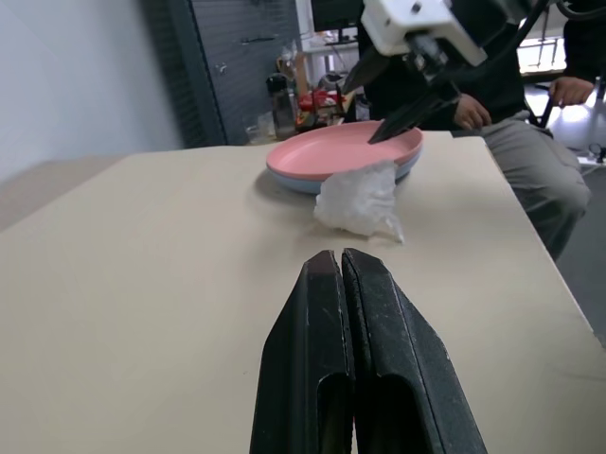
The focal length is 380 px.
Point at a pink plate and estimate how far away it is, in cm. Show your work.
Position in the image: (318, 153)
Endpoints: (267, 164), (421, 135)
Size in pixels = √((421 - 267)² + (164 - 135)²) = 157 px
Actual size ≈ 19.8 cm
Depth = focal length · actual size / size in pixels = 380 · 19.8 / 157 = 47.9 cm
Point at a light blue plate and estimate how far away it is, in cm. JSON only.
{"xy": [308, 186], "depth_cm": 41.1}
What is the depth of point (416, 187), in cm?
40.8
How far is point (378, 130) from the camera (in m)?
0.35
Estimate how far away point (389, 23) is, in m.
0.24
